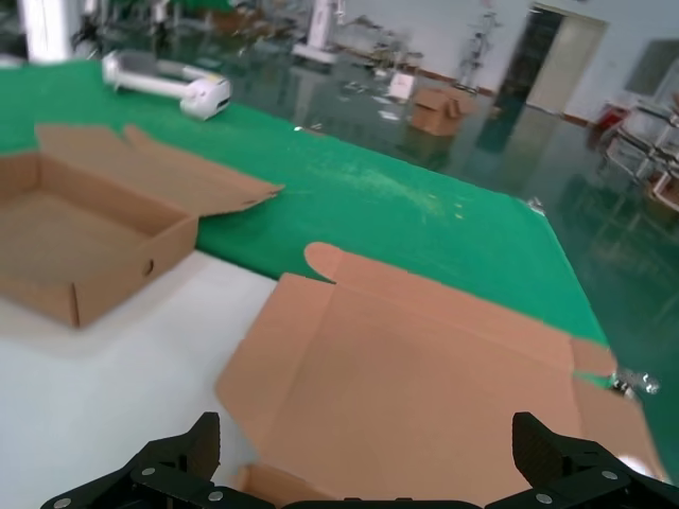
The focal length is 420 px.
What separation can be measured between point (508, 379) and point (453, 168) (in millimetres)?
3178

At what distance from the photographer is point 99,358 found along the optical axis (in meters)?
0.35

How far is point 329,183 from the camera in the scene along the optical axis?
75.7 cm

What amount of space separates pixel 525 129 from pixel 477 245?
497.3cm

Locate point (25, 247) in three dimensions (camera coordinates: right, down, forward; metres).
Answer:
(-0.340, -0.010, 0.442)

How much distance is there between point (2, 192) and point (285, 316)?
0.41 meters

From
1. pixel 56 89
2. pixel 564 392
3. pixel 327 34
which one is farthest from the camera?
pixel 327 34

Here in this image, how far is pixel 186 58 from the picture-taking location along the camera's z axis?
4205 mm

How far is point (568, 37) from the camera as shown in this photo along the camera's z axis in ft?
17.57

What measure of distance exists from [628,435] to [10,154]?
69.9 cm

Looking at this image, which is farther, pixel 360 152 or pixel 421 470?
pixel 360 152

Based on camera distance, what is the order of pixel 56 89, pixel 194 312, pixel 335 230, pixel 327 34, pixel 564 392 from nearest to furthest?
pixel 564 392 < pixel 194 312 < pixel 335 230 < pixel 56 89 < pixel 327 34

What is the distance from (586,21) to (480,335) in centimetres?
649.9

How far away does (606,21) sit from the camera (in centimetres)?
520.5

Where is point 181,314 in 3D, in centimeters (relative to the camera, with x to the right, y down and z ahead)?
(-16.3, 5.9, 42.3)

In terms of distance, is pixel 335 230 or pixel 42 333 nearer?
pixel 42 333

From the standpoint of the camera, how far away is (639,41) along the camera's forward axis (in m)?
5.17

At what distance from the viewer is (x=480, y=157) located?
3724 mm

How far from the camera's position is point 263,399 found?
0.938 ft

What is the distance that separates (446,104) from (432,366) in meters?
3.61

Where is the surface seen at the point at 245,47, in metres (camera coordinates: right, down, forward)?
(-1.232, -2.690, 5.303)

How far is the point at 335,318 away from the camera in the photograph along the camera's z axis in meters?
0.36
